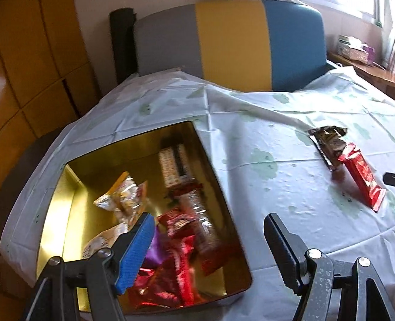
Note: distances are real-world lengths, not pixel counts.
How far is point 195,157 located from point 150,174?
0.274 feet

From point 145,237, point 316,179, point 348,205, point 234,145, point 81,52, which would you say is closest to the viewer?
point 145,237

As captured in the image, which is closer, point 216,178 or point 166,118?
point 216,178

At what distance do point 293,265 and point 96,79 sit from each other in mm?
1640

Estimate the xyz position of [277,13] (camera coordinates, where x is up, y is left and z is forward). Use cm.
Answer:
(79.9, -41.3, 70.2)

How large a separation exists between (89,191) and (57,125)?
0.881 metres

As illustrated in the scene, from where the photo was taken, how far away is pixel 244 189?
0.858 feet

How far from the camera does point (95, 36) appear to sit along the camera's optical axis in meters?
1.016

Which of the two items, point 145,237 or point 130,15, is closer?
point 145,237

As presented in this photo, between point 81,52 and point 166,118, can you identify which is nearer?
point 166,118

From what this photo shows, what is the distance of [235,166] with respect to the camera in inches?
11.83

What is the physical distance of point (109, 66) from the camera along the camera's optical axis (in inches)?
47.30

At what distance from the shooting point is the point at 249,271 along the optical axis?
13.5 centimetres

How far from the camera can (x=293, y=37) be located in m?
0.756

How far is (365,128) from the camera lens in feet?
1.067

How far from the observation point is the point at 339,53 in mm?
888

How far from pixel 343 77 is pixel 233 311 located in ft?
3.439

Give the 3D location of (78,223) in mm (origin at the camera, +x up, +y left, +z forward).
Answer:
(-106, 208, 262)

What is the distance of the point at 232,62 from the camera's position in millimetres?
885

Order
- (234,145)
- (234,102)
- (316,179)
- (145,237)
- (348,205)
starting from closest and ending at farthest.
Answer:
(145,237) → (348,205) → (316,179) → (234,145) → (234,102)

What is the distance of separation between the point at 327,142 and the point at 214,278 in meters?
0.291

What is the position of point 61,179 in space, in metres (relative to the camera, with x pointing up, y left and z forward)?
(-0.034, 0.261, 0.287)

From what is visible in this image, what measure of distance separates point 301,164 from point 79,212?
39.9 centimetres
